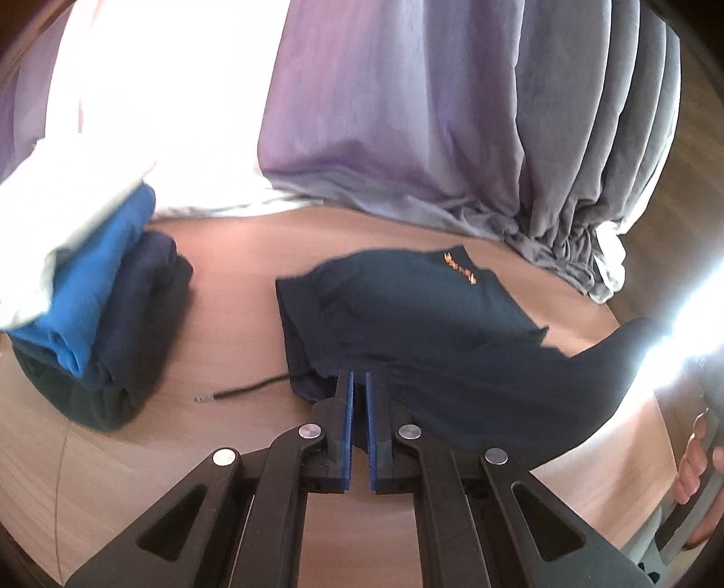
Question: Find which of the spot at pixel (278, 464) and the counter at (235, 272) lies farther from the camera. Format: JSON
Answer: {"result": "counter at (235, 272)"}

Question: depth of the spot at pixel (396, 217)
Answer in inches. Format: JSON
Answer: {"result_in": 18.2}

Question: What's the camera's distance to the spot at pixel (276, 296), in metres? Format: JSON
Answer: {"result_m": 0.298}

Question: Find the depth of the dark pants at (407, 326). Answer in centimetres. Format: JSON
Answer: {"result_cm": 27.5}

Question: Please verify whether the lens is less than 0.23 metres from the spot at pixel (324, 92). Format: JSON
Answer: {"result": false}

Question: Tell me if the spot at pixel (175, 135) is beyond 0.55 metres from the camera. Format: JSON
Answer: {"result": false}

